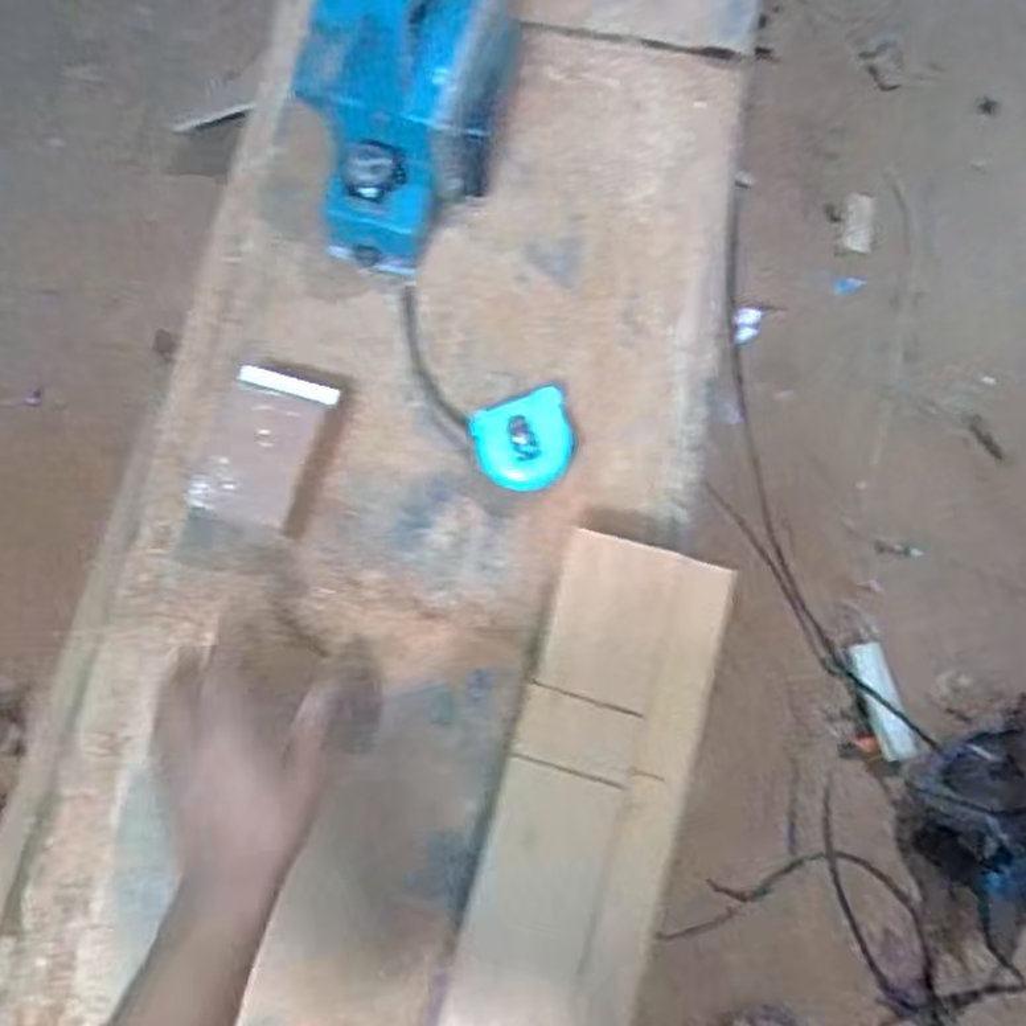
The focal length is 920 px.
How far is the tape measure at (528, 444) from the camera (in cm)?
66.5
